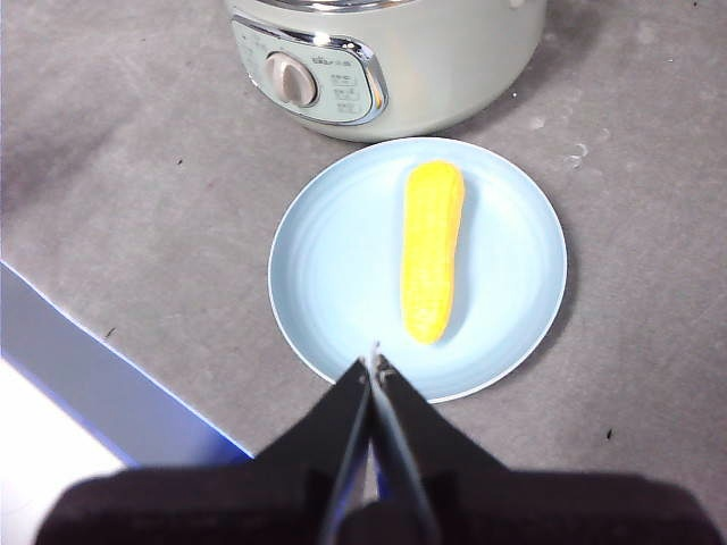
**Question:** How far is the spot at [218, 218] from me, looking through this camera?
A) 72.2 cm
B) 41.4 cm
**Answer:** B

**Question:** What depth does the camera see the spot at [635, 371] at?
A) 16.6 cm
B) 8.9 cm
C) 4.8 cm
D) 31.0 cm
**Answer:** D

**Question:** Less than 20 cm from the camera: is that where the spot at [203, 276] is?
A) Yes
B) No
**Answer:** B

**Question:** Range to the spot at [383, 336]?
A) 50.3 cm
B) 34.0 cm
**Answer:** B

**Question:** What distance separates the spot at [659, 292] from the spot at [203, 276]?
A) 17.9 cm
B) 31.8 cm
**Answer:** B

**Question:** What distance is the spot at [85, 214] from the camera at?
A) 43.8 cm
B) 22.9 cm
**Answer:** A

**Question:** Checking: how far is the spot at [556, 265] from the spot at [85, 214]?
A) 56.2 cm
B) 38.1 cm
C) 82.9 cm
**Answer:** B

